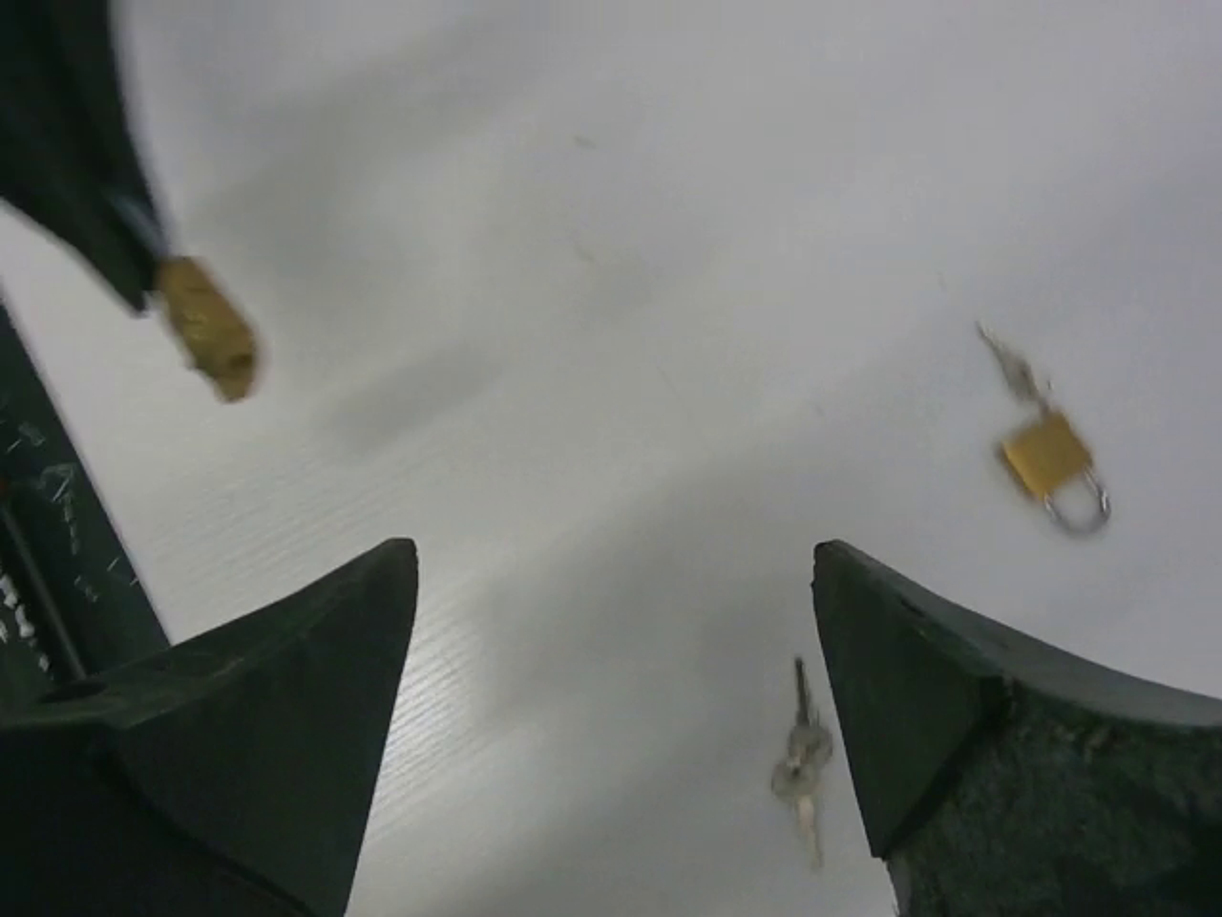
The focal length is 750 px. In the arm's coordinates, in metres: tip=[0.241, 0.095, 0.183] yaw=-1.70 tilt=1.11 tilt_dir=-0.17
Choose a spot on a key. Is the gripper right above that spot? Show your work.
Key: at (808, 744)
Going straight down, the gripper lands at: (581, 607)
Offset right in the image ≈ 0.097 m
Offset up in the image ≈ -0.057 m
Image right, in the arm's axes = (cos(yaw), sin(yaw)) = (cos(-1.70), sin(-1.70)) = (-0.129, -0.992)
Image up, in the arm's axes = (-sin(yaw), cos(yaw)) = (0.992, -0.129)
Move = offset right × image right + offset up × image up = 0.097 × (-0.129, -0.992) + (-0.057) × (0.992, -0.129) = (-0.069, -0.089) m
New position = tip + move = (0.241, 0.095) + (-0.069, -0.089) = (0.172, 0.006) m
Distance to move = √((-0.069)² + (-0.089)²) = 0.113 m
Lined up (within 0.02 m)? 0.113 ≥ 0.02, so no
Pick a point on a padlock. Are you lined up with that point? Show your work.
Padlock: at (1045, 457)
Going straight down, the gripper lands at: (581, 607)
Offset right in the image ≈ 0.213 m
Offset up in the image ≈ 0.069 m
Image right, in the arm's axes = (cos(yaw), sin(yaw)) = (cos(-1.70), sin(-1.70)) = (-0.129, -0.992)
Image up, in the arm's axes = (-sin(yaw), cos(yaw)) = (0.992, -0.129)
Move = offset right × image right + offset up × image up = 0.213 × (-0.129, -0.992) + 0.069 × (0.992, -0.129) = (0.041, -0.220) m
New position = tip + move = (0.241, 0.095) + (0.041, -0.220) = (0.282, -0.125) m
Distance to move = √(0.041² + (-0.220)²) = 0.224 m
Lined up (within 0.02 m)? 0.224 ≥ 0.02, so no
